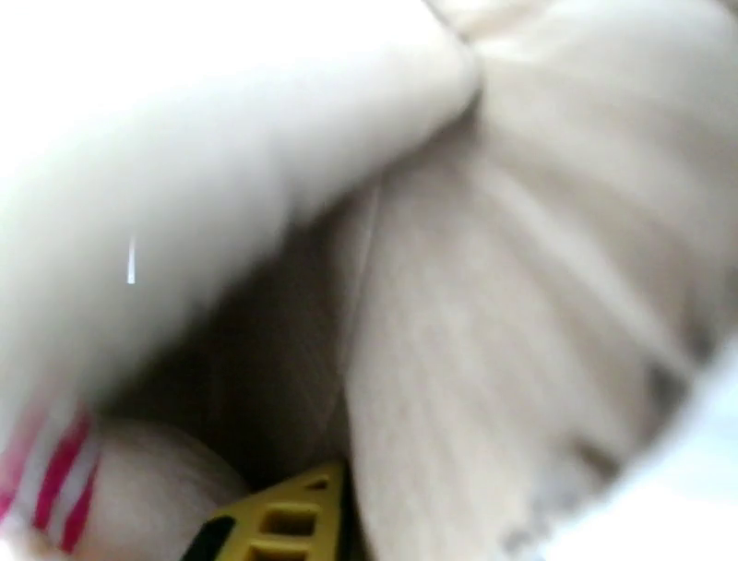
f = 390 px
The camera sees the point at 338,507 at a depth of 7 centimeters.
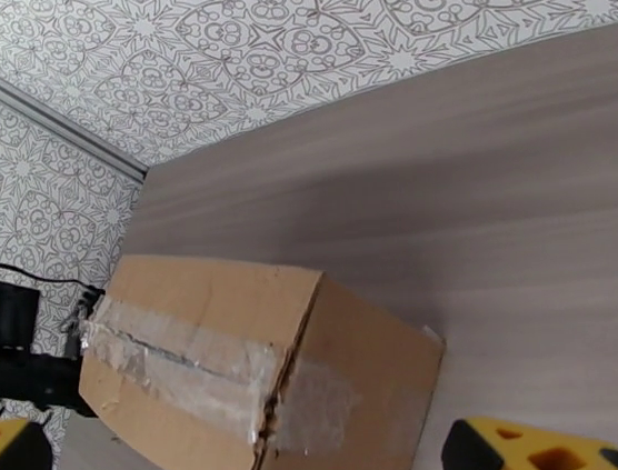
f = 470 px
The camera sees the point at 20,170 at a depth of 71 centimeters.
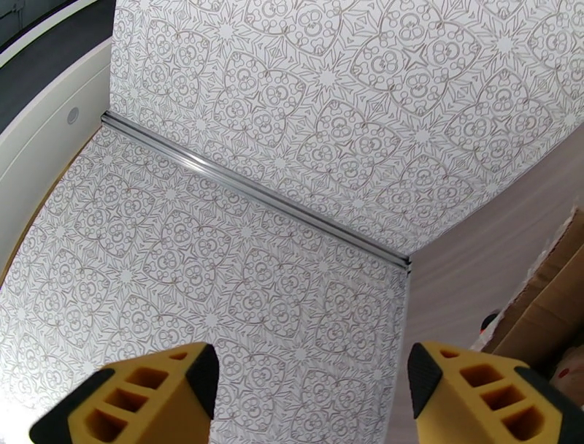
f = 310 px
The camera sees the point at 277,314 at a depth of 65 centimeters.
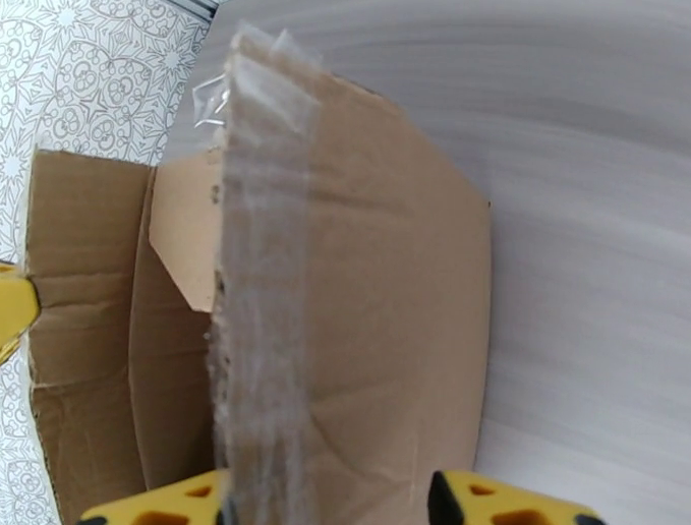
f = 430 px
The camera sees the point at 29,392 at a depth of 14 centimeters.
